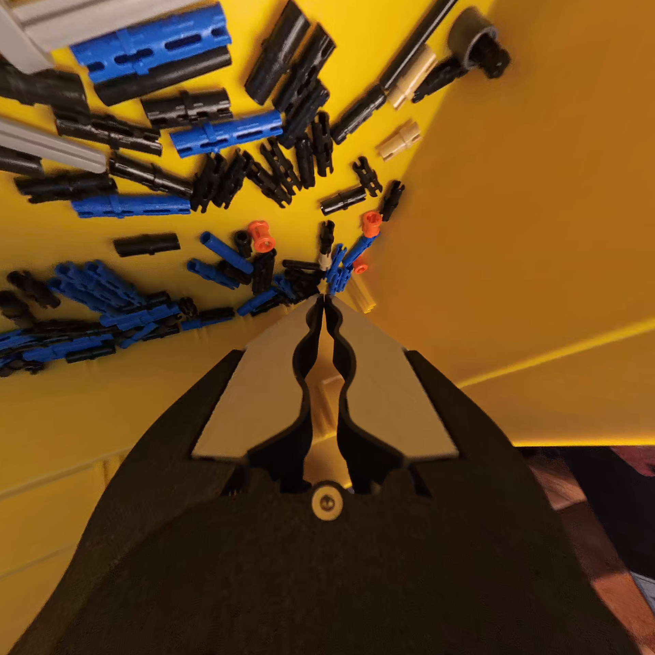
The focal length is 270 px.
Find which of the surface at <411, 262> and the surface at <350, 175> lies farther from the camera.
The surface at <411, 262>.
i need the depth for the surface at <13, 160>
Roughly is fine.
2in.
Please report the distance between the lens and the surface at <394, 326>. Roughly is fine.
5in.
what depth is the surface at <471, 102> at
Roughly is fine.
3in.
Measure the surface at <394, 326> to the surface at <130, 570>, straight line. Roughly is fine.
5in.
